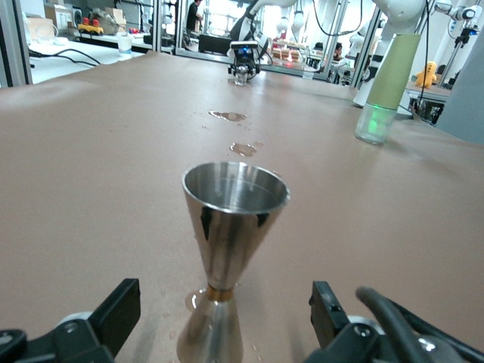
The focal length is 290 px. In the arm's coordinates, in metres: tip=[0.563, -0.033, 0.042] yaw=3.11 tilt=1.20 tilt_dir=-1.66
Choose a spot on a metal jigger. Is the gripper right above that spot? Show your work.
Metal jigger: pixel (236, 200)
Where the gripper would land: (225, 295)
Error right in the image ≈ -0.001 m
Error up in the image ≈ 0.012 m
Image right, in the arm's axes = (cos(yaw), sin(yaw)) = (cos(3.11), sin(3.11)) = (-1.000, 0.032)
Image up, in the arm's axes = (-sin(yaw), cos(yaw)) = (-0.032, -1.000)
Move = error right · image right + error up · image up = -0.001 · (-1.000, 0.032) + 0.012 · (-0.032, -1.000) = (0.001, -0.012) m
New position = tip + move = (0.563, -0.033) + (0.001, -0.012) = (0.564, -0.045) m
Length of the move = √(0.001² + (-0.012)²) = 0.012 m
Lined up (within 0.02 m)? 0.012 < 0.02, so yes
